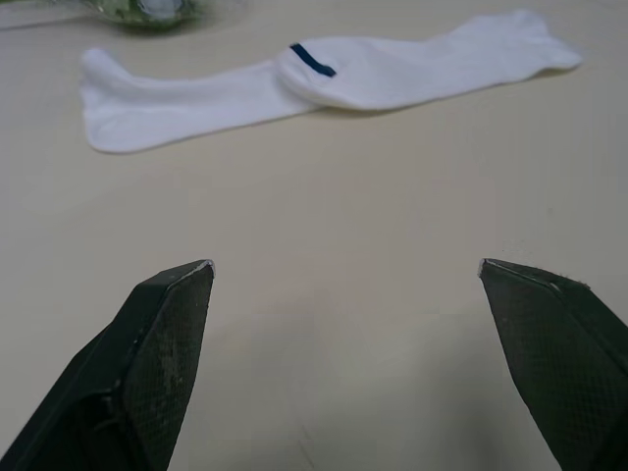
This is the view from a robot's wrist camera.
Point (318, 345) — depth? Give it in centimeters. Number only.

12.1

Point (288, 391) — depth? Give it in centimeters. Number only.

11.1

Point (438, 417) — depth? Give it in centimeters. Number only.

9.8

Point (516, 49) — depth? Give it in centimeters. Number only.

29.5

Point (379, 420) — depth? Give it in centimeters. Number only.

10.5

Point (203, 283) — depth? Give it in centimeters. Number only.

9.3

